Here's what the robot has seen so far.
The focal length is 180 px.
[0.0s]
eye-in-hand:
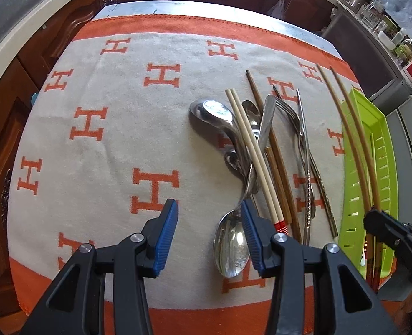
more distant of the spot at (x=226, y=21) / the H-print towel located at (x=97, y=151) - The spot at (x=226, y=21).
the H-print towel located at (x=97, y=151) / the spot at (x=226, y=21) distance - 33.7 centimeters.
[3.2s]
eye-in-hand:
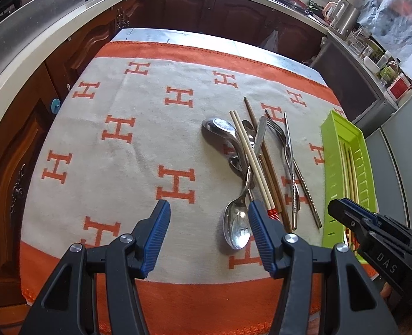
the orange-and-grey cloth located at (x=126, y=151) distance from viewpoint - 22.2 centimeters.
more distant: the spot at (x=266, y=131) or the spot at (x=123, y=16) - The spot at (x=123, y=16).
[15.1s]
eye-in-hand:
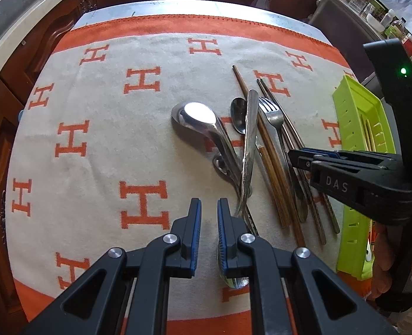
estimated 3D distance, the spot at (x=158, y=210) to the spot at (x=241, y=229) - 9.3 centimeters.
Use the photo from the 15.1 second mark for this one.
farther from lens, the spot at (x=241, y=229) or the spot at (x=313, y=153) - The spot at (x=313, y=153).
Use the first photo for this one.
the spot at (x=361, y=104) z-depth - 22.6 centimeters.
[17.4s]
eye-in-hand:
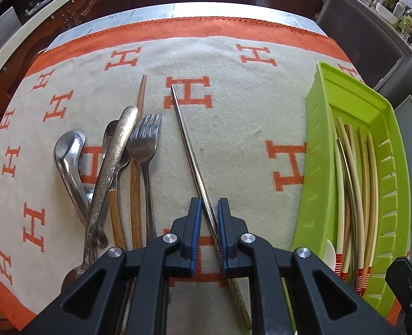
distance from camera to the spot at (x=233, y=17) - 22.7 centimeters.
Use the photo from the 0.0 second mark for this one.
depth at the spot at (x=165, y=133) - 18.6 centimeters.
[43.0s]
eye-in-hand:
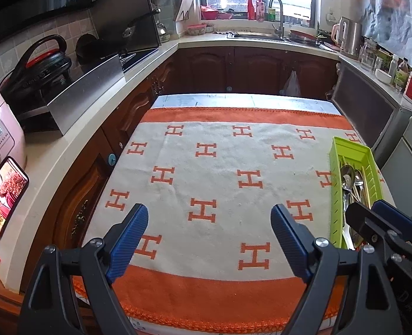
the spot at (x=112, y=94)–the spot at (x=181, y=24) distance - 101.6 centimeters.
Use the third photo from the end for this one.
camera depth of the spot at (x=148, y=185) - 16.3 centimeters.
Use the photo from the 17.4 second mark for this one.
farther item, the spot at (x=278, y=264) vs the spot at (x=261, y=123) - The spot at (x=261, y=123).
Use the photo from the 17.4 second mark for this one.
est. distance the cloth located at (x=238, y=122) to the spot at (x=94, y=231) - 15.2 centimeters.
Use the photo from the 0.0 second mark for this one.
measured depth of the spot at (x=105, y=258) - 6.8 centimeters.
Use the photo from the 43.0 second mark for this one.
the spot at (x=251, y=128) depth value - 44.9 centimeters.
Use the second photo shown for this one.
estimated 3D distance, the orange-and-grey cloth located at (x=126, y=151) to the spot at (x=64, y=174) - 9.6 centimeters.
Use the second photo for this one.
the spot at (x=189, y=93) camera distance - 28.9 centimeters.
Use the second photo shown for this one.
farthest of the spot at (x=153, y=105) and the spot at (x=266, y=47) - The spot at (x=266, y=47).
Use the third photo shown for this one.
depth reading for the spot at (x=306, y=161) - 15.1 centimeters.
